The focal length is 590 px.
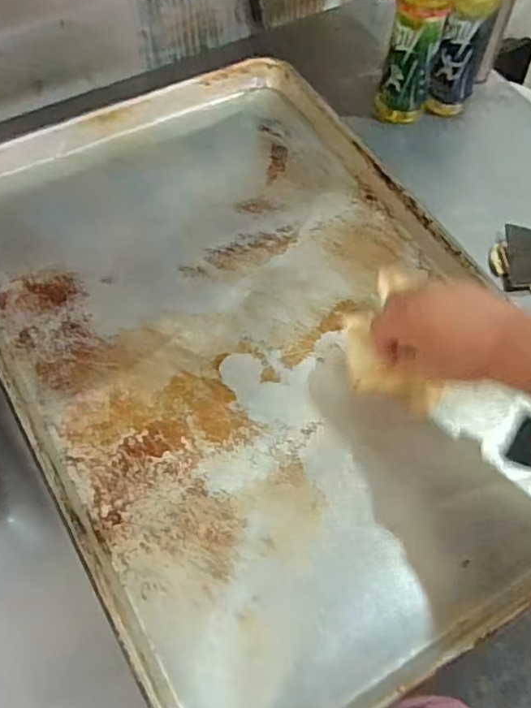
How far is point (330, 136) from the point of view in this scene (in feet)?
2.11

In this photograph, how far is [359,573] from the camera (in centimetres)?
41.7

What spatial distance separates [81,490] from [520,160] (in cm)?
73.8

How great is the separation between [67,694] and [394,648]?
0.30 m

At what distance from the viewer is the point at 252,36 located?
101.3 cm

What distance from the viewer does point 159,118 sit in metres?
0.66

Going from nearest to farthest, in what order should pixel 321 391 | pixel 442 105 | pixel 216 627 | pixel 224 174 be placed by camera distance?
pixel 216 627
pixel 321 391
pixel 224 174
pixel 442 105

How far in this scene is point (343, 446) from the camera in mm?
473

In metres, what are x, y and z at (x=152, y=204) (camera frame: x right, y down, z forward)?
(-0.111, -0.146, 0.616)

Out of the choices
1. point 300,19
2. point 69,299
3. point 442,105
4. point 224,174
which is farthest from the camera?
point 300,19

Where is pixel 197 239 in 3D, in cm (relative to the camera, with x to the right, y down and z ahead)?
(-6.3, -10.8, 58.9)

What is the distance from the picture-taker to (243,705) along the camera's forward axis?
1.222ft

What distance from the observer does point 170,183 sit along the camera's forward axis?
2.061 ft

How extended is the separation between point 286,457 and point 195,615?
0.450 ft

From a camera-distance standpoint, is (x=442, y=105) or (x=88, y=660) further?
(x=442, y=105)

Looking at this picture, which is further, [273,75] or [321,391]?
[273,75]

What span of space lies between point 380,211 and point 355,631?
1.314 feet

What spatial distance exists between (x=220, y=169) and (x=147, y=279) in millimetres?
154

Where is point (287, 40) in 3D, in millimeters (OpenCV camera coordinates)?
(42, -507, 1015)

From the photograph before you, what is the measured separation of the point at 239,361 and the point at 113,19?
0.63 meters

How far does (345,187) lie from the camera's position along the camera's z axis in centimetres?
62.1

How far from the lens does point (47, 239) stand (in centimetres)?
59.4

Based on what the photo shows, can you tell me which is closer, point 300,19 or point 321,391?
point 321,391
